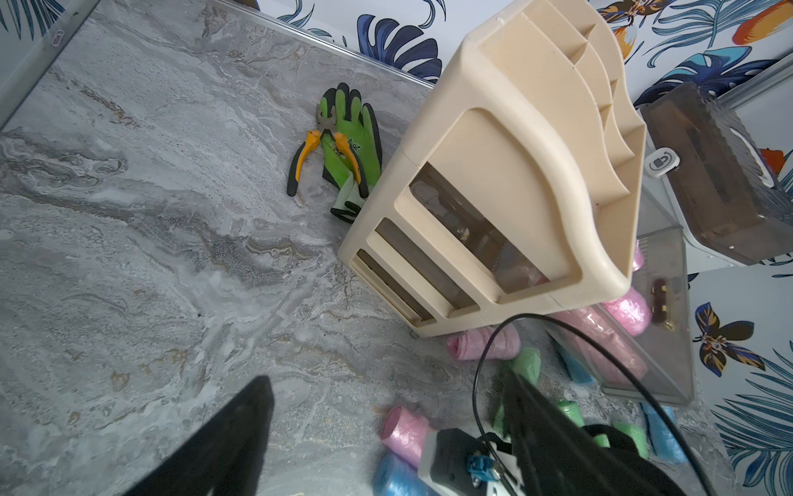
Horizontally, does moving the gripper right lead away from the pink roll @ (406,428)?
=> No.
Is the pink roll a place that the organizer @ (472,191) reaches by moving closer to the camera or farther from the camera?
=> Farther.
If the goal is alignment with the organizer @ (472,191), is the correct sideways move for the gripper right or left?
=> Right.
